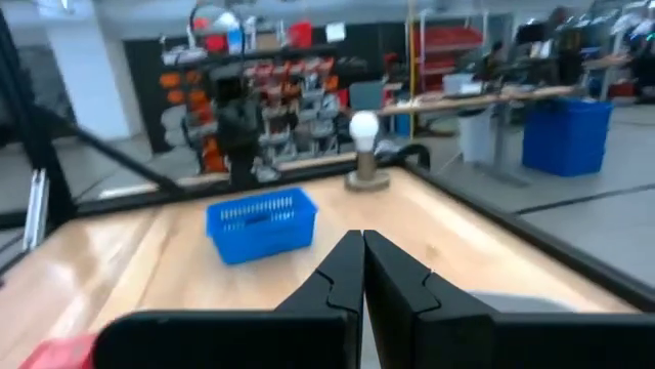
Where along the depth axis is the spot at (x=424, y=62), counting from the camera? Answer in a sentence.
The spot at (x=424, y=62) appears at a camera distance of 153.1 inches.
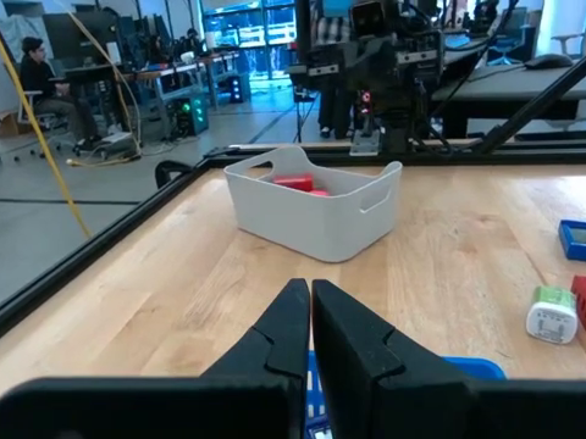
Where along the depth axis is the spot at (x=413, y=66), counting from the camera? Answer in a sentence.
The spot at (x=413, y=66) appears at a camera distance of 20.5 inches.
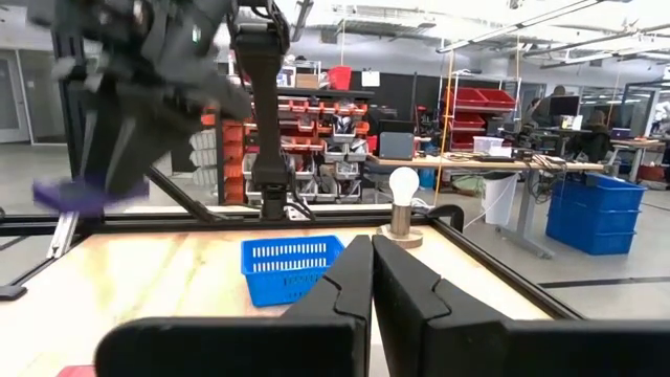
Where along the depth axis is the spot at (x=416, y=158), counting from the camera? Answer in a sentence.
The spot at (x=416, y=158) appears at a camera distance of 94.2 inches.
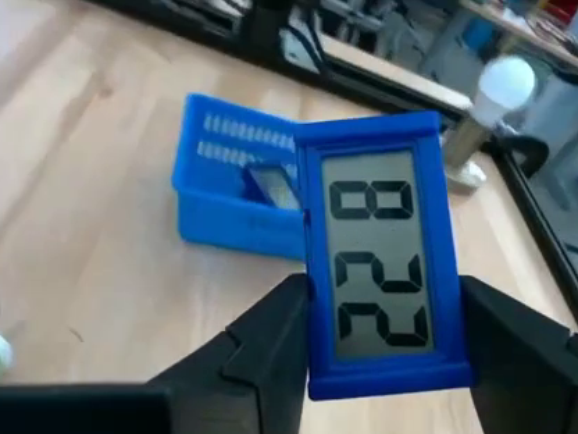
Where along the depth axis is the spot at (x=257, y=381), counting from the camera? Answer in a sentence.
The spot at (x=257, y=381) appears at a camera distance of 2.4 inches.
